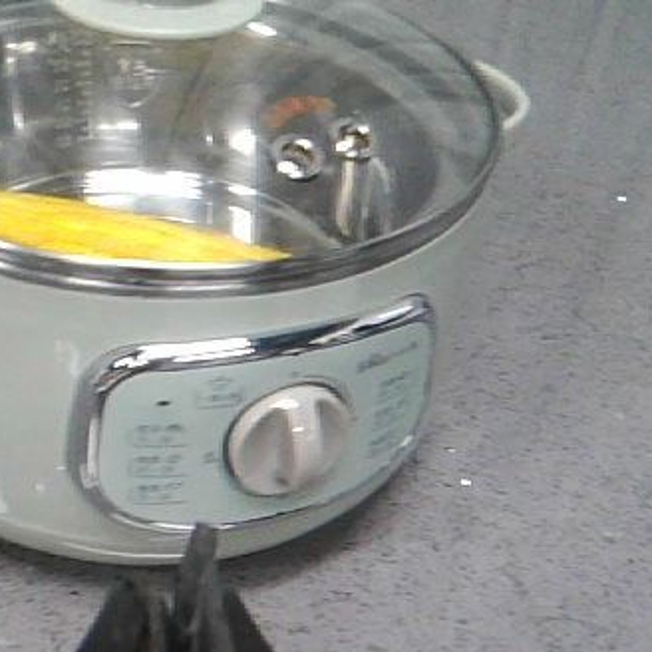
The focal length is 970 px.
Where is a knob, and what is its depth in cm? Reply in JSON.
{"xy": [285, 446], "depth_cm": 28.1}
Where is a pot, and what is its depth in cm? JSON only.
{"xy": [86, 406], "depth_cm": 27.5}
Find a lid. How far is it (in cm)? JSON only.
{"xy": [245, 144], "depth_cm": 43.3}
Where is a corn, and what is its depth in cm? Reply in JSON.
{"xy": [50, 223], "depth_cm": 35.1}
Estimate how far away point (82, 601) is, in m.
0.346
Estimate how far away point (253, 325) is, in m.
0.266
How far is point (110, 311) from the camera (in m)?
0.260
